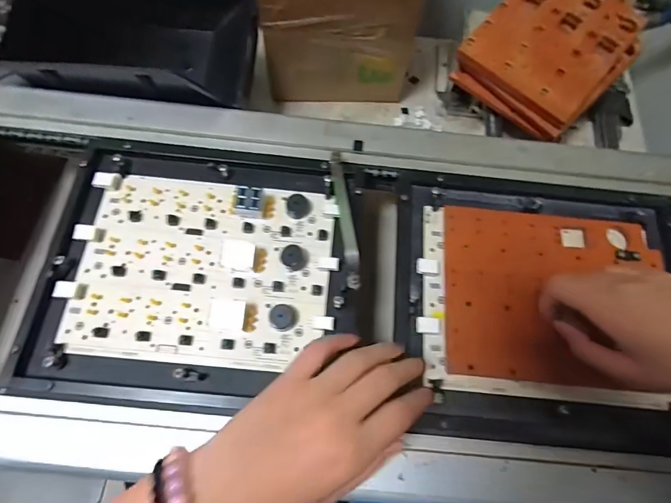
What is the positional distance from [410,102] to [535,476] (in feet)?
1.530

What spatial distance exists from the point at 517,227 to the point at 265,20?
345 mm

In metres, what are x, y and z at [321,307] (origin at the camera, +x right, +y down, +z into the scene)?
(-0.012, 0.049, 0.340)

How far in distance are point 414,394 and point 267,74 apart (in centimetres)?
44.0

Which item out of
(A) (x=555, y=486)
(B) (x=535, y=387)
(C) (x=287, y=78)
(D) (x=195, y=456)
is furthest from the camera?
(C) (x=287, y=78)

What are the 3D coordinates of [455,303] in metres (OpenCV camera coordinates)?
(0.104, 0.045, 0.337)

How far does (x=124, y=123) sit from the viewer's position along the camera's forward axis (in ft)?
1.264

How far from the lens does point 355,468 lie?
21.2 centimetres

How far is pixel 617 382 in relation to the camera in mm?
274

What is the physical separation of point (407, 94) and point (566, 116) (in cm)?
21.5

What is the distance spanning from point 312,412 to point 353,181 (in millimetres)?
225

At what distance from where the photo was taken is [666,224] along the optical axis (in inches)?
14.85

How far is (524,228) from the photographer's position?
1.190 ft

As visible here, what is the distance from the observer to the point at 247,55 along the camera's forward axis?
430 millimetres

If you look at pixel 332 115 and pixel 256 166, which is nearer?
pixel 256 166

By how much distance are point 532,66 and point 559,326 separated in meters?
0.323

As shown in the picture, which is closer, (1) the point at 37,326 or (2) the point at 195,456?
(2) the point at 195,456

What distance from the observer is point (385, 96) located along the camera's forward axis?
0.527 meters

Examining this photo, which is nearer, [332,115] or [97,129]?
[97,129]

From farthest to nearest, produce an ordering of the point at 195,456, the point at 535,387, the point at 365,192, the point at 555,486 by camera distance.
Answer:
the point at 365,192
the point at 535,387
the point at 555,486
the point at 195,456

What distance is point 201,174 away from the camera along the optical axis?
0.380 m

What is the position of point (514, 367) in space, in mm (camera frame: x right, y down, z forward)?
(145, 94, 315)

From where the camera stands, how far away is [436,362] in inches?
12.82
